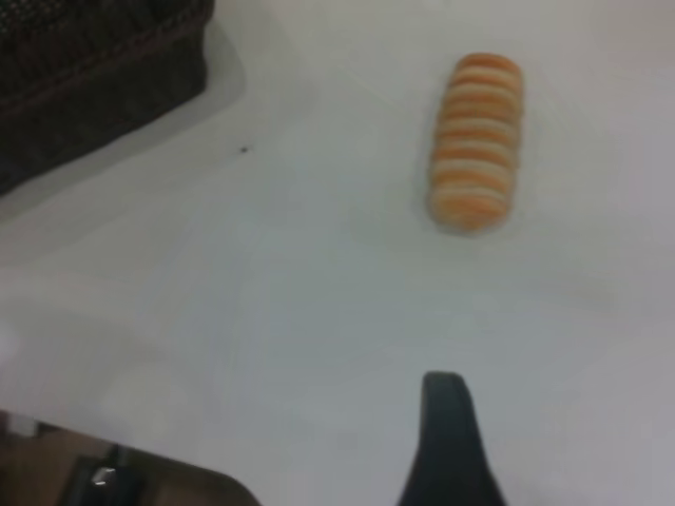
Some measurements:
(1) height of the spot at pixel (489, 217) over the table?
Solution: Relative to the table, the height of the spot at pixel (489, 217) is 3.1 cm.
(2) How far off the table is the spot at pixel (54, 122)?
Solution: Relative to the table, the height of the spot at pixel (54, 122) is 6.2 cm.
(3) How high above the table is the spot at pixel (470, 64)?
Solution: Measured up from the table, the spot at pixel (470, 64) is at 4.0 cm.
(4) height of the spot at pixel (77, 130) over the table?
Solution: Relative to the table, the height of the spot at pixel (77, 130) is 4.0 cm.
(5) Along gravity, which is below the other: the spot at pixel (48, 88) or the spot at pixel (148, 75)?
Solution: Of the spot at pixel (48, 88) and the spot at pixel (148, 75), the spot at pixel (148, 75) is lower.
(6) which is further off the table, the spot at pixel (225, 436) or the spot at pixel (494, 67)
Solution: Of the spot at pixel (225, 436) and the spot at pixel (494, 67), the spot at pixel (494, 67) is higher.
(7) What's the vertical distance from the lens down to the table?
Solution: The camera is 44.6 cm above the table.
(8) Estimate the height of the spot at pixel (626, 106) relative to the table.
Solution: The spot at pixel (626, 106) is 0.0 cm above the table.
